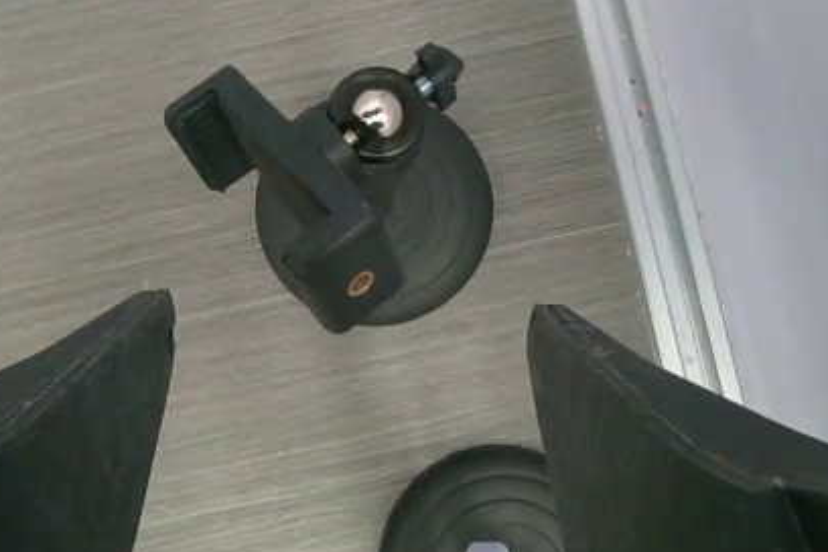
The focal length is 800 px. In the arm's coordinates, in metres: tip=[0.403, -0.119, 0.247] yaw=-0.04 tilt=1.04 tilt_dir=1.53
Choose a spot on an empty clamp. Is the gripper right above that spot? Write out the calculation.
Empty clamp: pixel (321, 199)
Going straight down, the gripper lands at: (350, 327)
Offset right in the image ~ -0.006 m
Offset up in the image ~ 0.029 m
Image right, in the arm's axes = (cos(yaw), sin(yaw)) = (cos(-0.04), sin(-0.04)) = (0.999, -0.040)
Image up, in the arm's axes = (-sin(yaw), cos(yaw)) = (0.040, 0.999)
Move = offset right * image right + offset up * image up = -0.006 * (0.999, -0.040) + 0.029 * (0.040, 0.999) = (-0.005, 0.029) m
Target = tip + move = (0.403, -0.119) + (-0.005, 0.029) = (0.398, -0.090) m
Length of the move = sqrt((-0.005)**2 + 0.029**2) = 0.029 m
Lined up (within 0.02 m)? 0.029 >= 0.02, so no
